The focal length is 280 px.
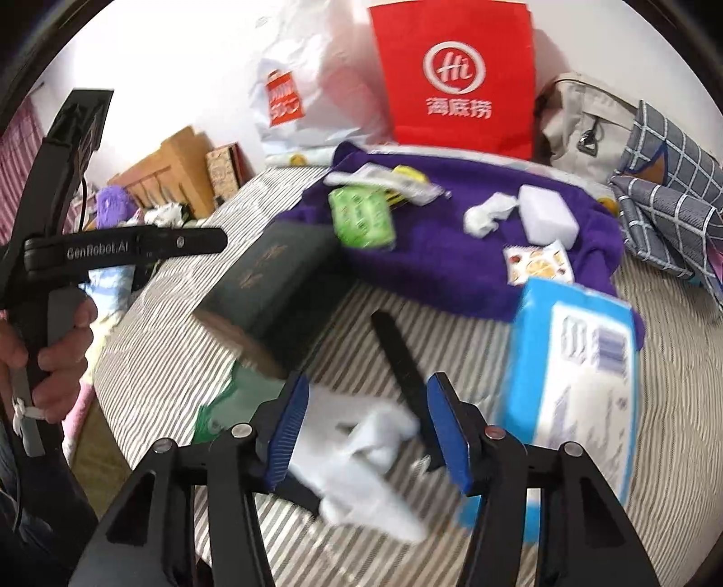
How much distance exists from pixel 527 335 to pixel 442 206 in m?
0.21

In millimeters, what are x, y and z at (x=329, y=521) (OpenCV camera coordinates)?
(-24, 136, 137)

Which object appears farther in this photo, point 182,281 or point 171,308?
point 182,281

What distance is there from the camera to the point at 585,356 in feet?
0.39

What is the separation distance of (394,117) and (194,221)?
0.96 metres

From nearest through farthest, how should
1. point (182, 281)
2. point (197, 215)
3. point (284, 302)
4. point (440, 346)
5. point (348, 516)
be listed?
point (348, 516) → point (284, 302) → point (440, 346) → point (182, 281) → point (197, 215)

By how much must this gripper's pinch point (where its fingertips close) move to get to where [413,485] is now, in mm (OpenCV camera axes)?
(28, 77, 21)

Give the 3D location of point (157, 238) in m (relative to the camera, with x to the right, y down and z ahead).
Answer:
(-0.103, -0.034, 0.105)

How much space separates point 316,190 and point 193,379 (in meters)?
0.26

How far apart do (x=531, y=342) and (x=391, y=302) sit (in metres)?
0.13

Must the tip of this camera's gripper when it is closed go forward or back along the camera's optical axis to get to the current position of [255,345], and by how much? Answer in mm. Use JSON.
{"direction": "forward", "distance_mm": 39}

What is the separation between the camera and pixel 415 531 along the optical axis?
0.12m

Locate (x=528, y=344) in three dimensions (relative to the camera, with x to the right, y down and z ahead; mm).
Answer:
(88, 20, 134)

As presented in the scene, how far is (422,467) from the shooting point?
6.15 inches

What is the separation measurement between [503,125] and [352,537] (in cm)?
48.9

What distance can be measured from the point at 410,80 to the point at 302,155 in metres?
0.23

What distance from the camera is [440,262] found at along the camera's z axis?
0.25 metres

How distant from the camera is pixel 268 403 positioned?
3.56 inches

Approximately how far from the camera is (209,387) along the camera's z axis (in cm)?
22.0

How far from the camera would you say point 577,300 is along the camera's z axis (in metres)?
0.14

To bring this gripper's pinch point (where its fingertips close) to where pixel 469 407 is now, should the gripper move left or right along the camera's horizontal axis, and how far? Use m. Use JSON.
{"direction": "right", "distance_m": 0.035}

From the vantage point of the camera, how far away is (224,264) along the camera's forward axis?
12.85 inches

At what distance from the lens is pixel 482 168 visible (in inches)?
11.79

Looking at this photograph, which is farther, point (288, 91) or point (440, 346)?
point (288, 91)

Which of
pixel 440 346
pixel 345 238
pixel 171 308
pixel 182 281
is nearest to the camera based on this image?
pixel 440 346

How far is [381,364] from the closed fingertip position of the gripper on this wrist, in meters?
0.08

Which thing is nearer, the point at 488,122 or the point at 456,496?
the point at 456,496
